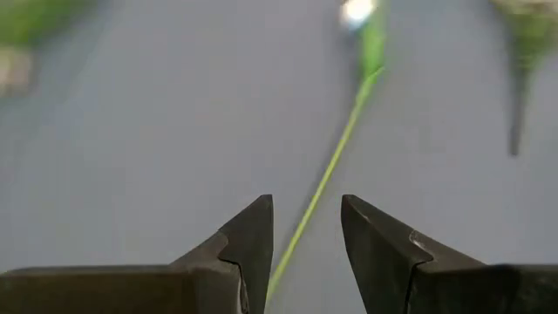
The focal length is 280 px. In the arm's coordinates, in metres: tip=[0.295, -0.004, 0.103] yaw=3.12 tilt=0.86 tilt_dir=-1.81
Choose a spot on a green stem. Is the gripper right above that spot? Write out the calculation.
Green stem: pixel (324, 178)
Where the gripper would land: (260, 254)
Offset right in the picture ≈ 0.051 m
Offset up in the picture ≈ 0.062 m
Picture right, in the arm's axes = (cos(yaw), sin(yaw)) = (cos(3.12), sin(3.12)) = (-1.000, 0.022)
Picture up, in the arm's axes = (-sin(yaw), cos(yaw)) = (-0.022, -1.000)
Move = offset right * picture right + offset up * picture up = 0.051 * (-1.000, 0.022) + 0.062 * (-0.022, -1.000) = (-0.052, -0.061) m
Target = tip + move = (0.295, -0.004) + (-0.052, -0.061) = (0.243, -0.065) m
Distance to move = sqrt((-0.052)^2 + (-0.061)^2) = 0.080 m
Lined up (within 0.02 m)? 0.080 >= 0.02, so no
